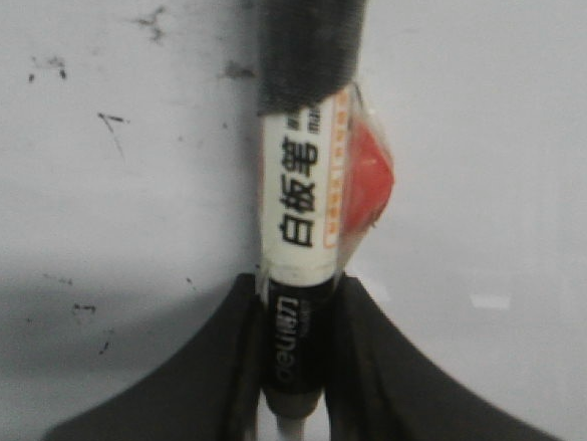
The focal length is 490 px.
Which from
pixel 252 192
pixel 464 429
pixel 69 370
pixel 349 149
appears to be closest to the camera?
pixel 464 429

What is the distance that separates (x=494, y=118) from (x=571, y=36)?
0.070 feet

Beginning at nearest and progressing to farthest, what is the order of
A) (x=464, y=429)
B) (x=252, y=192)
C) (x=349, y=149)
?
(x=464, y=429) → (x=349, y=149) → (x=252, y=192)

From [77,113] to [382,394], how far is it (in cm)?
8.5

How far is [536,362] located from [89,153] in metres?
0.129

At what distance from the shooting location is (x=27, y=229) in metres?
0.122

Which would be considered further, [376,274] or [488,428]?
[376,274]

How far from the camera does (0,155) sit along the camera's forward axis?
4.45 inches

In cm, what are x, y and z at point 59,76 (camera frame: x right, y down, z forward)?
(-5.0, -3.1, 10.5)

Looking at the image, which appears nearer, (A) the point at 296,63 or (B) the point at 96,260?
(A) the point at 296,63

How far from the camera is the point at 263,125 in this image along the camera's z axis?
89mm

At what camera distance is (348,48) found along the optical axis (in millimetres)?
81

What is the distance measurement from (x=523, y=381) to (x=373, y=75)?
0.098 metres

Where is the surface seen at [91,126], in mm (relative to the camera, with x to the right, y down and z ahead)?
(-45, -21, 109)

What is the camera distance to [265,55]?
8.3cm

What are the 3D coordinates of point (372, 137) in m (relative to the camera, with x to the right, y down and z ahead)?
(0.016, -0.017, 0.101)

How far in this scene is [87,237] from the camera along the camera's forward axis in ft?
0.402

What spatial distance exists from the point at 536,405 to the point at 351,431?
90 millimetres

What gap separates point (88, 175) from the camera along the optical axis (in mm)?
115

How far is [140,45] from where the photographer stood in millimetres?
102

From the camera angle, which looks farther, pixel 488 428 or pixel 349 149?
pixel 349 149

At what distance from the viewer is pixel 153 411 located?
65mm
